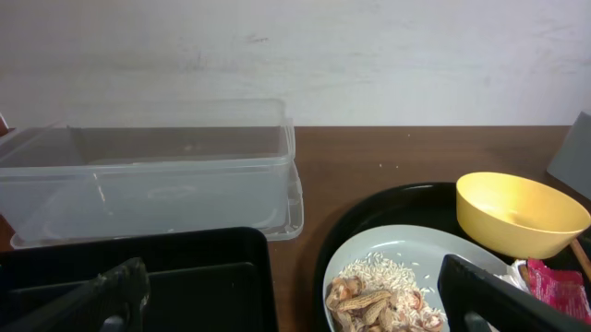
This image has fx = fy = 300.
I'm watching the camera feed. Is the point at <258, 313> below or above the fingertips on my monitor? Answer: The point at <258, 313> appears below the fingertips in the photo.
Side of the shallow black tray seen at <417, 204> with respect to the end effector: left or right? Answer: Going by the photo, right.
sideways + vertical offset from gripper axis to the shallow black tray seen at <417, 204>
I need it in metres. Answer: Move the gripper 0.159 m to the right and 0.146 m down.
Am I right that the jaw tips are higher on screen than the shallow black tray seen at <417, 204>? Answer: No.
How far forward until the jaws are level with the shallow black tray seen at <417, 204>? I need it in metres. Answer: The shallow black tray seen at <417, 204>: 0.265 m.
